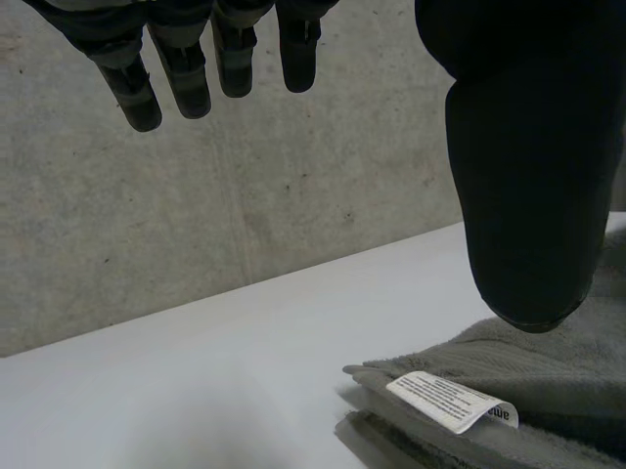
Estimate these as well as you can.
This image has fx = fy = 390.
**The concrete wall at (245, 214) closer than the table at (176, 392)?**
No

